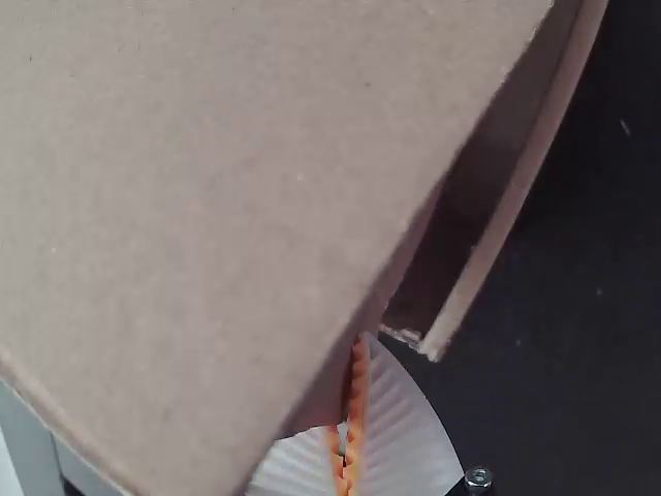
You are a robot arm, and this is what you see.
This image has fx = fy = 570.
| camera range to point x=460, y=202 | 22.2 cm |
| point x=483, y=194 distance to camera | 21.7 cm |
| farthest of point x=604, y=175 and point x=559, y=313 | Point x=559, y=313 |
| estimated 3D distance, point x=604, y=175 to point x=576, y=230 | 2.6 cm |
| point x=576, y=230 observed depth | 20.7 cm |
| spatial distance point x=559, y=313 to point x=483, y=194 | 6.0 cm |
| depth at point x=534, y=246 | 21.8 cm |
